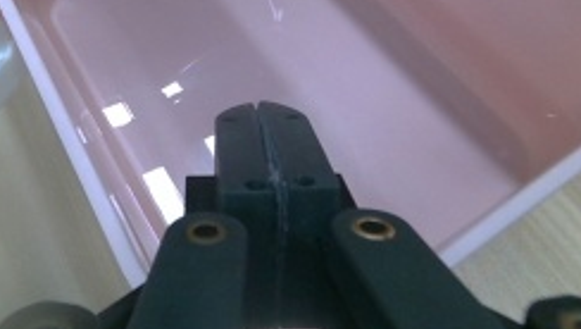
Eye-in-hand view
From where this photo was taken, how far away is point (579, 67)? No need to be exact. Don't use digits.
Twenty centimetres
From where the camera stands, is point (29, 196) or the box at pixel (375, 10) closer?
Point (29, 196)
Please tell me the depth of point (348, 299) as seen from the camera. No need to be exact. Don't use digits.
Seven centimetres
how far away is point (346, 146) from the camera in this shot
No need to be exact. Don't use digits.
Twenty-three centimetres
